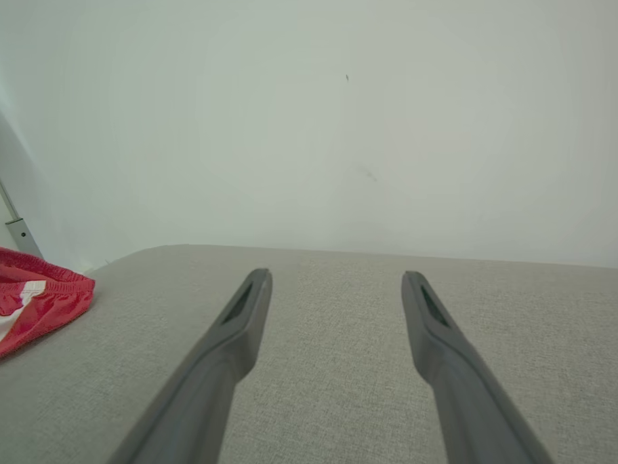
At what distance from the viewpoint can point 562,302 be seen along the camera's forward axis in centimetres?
28.2

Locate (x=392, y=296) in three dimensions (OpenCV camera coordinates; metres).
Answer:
(0.085, 0.065, 0.333)

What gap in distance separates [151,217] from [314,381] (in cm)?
78.4

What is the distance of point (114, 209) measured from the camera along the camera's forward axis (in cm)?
95.5

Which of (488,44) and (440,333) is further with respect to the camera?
(488,44)

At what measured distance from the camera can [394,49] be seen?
495 millimetres

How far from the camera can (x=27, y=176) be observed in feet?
3.546

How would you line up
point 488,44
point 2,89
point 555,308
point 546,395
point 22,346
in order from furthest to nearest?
1. point 2,89
2. point 488,44
3. point 22,346
4. point 555,308
5. point 546,395

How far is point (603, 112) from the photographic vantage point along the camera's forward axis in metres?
0.404

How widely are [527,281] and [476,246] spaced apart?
0.781ft

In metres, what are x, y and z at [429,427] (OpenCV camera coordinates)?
(0.074, 0.120, 0.197)

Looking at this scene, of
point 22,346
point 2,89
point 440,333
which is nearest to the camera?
point 440,333

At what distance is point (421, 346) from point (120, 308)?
16.08 inches

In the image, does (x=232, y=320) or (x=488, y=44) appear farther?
(x=488, y=44)

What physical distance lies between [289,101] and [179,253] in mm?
326

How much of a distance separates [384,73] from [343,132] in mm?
117

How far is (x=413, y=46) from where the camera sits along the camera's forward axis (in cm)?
48.1

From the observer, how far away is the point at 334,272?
1.334ft

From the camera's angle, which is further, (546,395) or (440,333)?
(546,395)

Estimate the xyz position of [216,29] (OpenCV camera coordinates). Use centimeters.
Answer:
(-16.8, -36.8, 61.5)

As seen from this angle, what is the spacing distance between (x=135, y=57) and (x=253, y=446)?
0.785 metres

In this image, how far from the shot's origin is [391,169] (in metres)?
0.567

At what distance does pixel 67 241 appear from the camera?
3.689 feet
